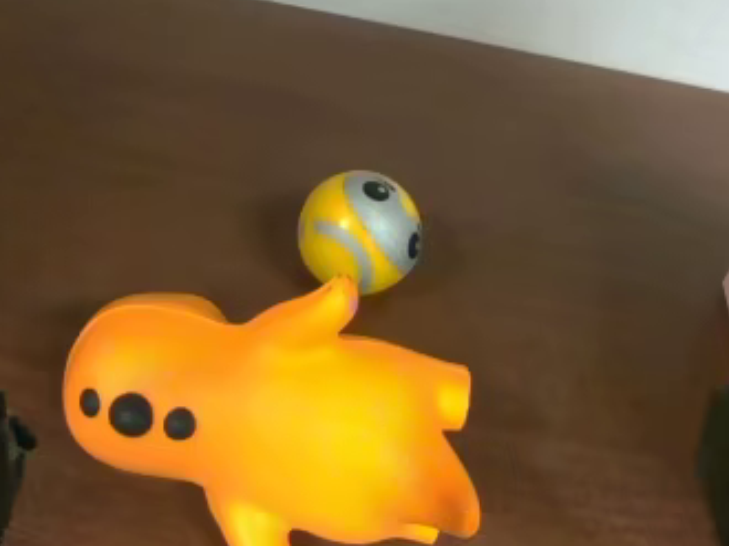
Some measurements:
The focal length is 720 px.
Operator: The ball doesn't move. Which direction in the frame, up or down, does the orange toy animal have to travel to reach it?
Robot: up
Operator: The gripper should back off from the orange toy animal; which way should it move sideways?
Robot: right
